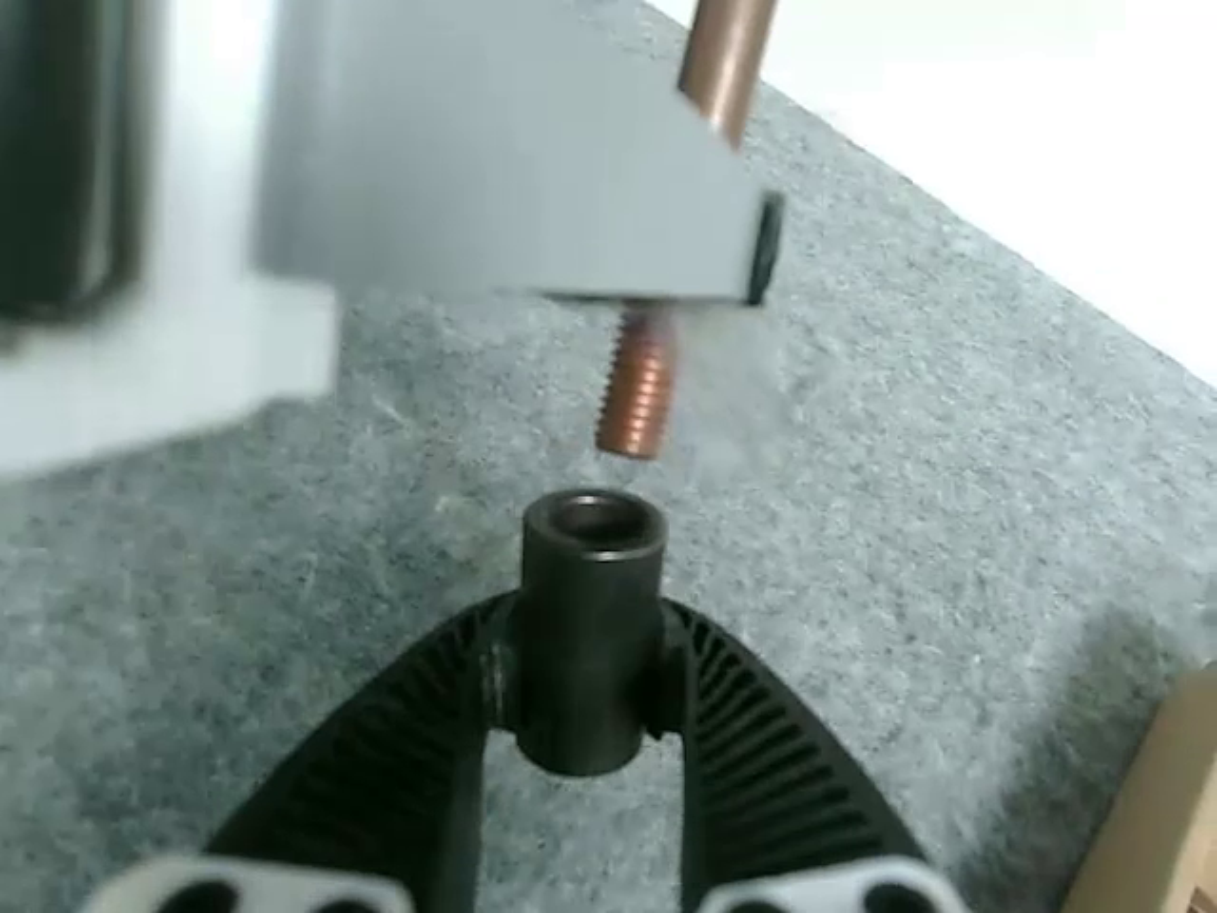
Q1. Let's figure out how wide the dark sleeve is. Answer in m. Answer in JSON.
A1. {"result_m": 0.02}

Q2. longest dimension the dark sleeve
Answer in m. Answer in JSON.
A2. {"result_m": 0.04}

